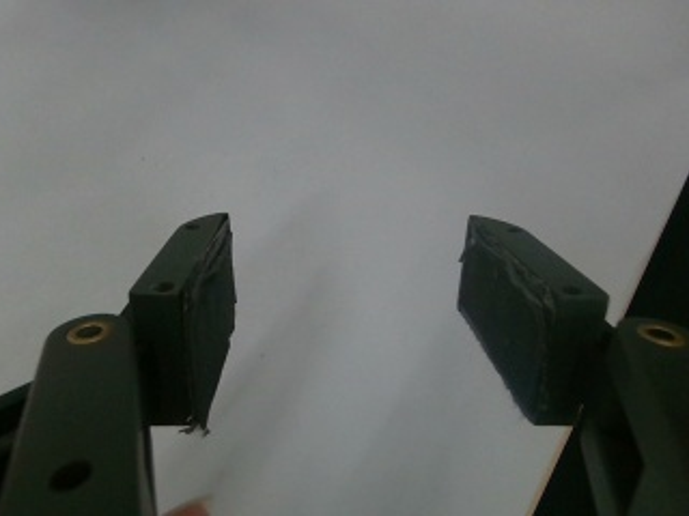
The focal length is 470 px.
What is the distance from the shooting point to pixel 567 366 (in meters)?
0.083

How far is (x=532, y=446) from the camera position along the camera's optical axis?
6.60 inches

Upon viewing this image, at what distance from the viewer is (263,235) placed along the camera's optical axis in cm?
17.1

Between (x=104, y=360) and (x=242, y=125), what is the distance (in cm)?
13.7

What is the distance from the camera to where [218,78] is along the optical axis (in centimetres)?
19.2

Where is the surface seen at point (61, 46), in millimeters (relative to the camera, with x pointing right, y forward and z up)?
(-113, 180, 85)

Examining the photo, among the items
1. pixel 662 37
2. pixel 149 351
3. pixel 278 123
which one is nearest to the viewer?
pixel 149 351

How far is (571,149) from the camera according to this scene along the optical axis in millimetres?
224

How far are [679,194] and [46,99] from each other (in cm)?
28.3

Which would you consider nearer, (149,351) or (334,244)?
(149,351)

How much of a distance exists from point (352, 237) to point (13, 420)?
0.127m

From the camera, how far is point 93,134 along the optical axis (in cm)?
16.9

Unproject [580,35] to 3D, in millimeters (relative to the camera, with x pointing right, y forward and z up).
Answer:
(126, 255, 119)

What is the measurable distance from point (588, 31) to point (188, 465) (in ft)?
0.935

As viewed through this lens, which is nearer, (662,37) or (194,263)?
(194,263)

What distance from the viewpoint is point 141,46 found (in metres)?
0.189

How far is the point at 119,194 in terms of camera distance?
0.536 feet
